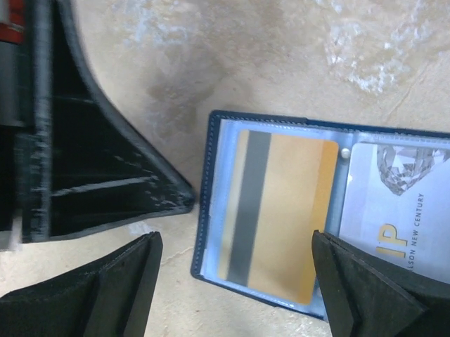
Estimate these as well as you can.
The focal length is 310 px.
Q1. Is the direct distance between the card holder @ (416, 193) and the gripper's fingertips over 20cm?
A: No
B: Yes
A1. A

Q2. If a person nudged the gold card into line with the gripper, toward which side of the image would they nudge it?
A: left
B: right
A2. A

